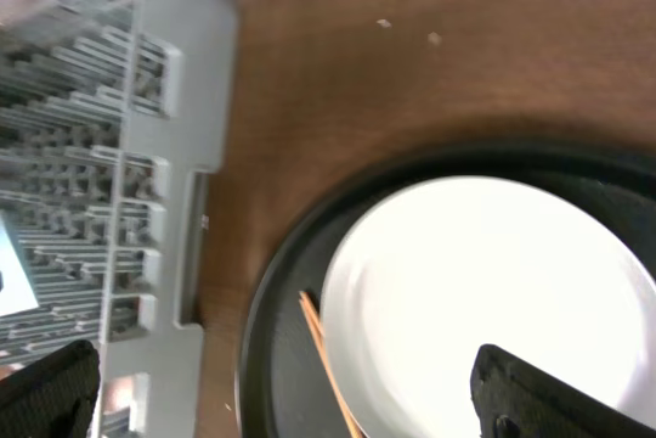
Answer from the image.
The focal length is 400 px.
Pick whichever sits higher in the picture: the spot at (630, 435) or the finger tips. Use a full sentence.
The finger tips are higher in the picture.
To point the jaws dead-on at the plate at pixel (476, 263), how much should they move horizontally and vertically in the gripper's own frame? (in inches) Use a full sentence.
In the tool frame, pointing the fingers straight at the plate at pixel (476, 263) calls for a shift of 4.6 inches right and 2.1 inches down.
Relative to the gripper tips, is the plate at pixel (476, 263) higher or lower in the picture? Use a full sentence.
The plate at pixel (476, 263) is higher in the picture.
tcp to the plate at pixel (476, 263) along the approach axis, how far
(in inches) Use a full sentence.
The approach depth from the fingertips to the plate is about 5.3 inches.
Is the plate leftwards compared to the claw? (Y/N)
N
